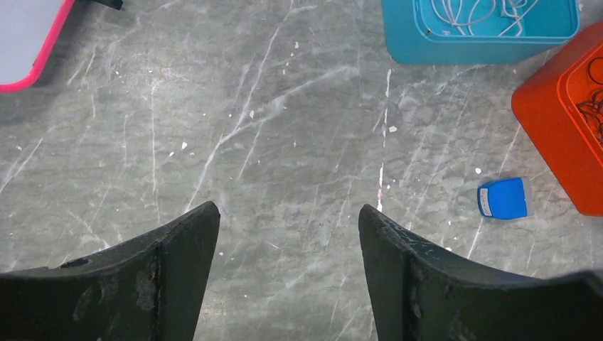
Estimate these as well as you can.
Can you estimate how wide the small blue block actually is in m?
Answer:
roughly 0.057 m
